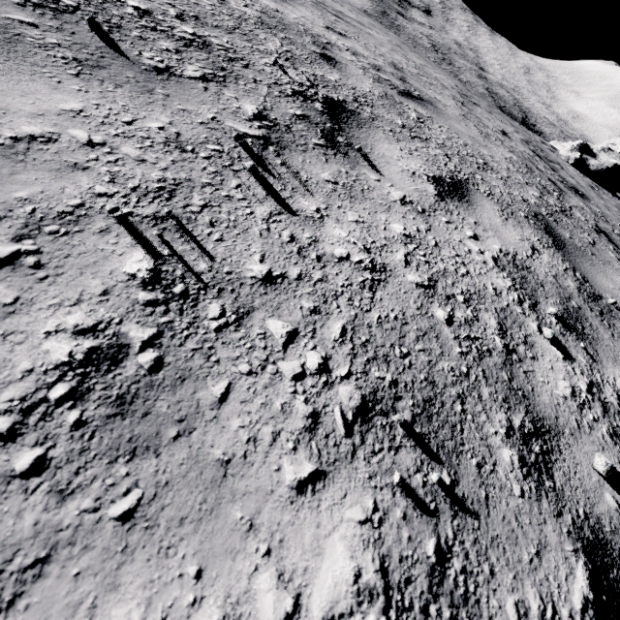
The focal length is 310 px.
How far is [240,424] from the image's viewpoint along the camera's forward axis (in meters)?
0.71

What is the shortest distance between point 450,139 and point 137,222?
3.50 m

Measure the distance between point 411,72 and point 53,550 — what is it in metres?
7.56

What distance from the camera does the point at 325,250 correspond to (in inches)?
48.7

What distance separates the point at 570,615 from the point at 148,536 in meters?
1.00

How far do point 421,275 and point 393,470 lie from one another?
0.90 meters

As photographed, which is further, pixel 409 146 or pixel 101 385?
pixel 409 146

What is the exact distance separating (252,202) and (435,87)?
676 cm

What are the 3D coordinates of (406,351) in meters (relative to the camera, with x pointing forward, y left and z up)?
(1.08, -0.34, -0.14)

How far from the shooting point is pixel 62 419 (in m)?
0.58

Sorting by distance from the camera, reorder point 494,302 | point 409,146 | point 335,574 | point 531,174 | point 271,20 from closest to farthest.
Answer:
point 335,574
point 494,302
point 409,146
point 271,20
point 531,174

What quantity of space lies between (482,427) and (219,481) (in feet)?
2.75

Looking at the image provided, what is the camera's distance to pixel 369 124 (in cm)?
246

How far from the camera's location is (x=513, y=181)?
3443 millimetres

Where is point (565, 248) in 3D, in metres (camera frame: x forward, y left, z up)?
(2.64, -2.18, 0.52)

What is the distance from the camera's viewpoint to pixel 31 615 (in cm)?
44

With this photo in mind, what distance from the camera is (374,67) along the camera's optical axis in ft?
13.5

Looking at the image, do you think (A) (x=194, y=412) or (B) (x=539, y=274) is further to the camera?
(B) (x=539, y=274)

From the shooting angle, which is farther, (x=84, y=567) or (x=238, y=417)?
(x=238, y=417)

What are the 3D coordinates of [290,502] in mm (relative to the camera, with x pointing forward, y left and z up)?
(656, 42, -407)

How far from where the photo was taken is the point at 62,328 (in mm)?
679

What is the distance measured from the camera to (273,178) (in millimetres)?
1403

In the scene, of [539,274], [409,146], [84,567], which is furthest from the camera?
[409,146]
